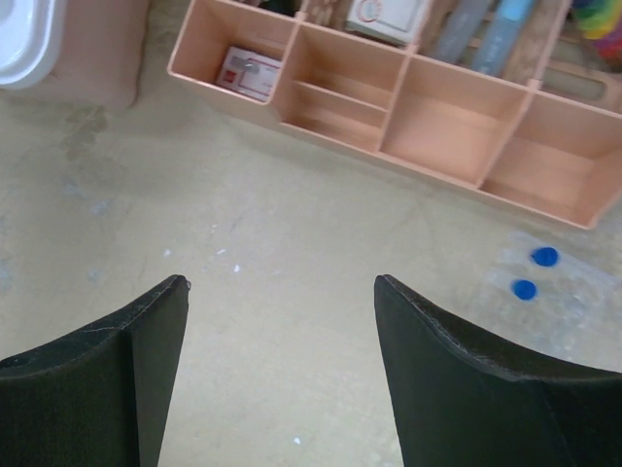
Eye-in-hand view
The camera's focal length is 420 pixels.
> What's the camera's distance to the spot at pixel (586, 184)? Give it in cm. No need to be exact. Leave out the unit.
34
> Work out how far the spot at pixel (435, 136) is from the spot at pixel (586, 184). Give it in cm. No need to be exact. Leave out the unit.
12
> From this vantage point, how far off is the spot at pixel (256, 120)? Give it in cm. No need to be exact. Leave out the unit.
37
> Distance of the spot at pixel (284, 324) from the lens? Give it in cm. No need to be exact. Leave out the unit.
38
> Could you estimate how far the spot at pixel (370, 444) is from the camera? Give it in cm. No need to be exact. Leave out the unit.
37
> Estimate the camera's range to the spot at pixel (242, 110). Give it in cm. No need to be exact. Leave out the unit.
35
> Determine the distance from the spot at pixel (256, 120) to the spot at pixel (284, 324). Give it in cm. No need to be exact. Leave out the unit.
18
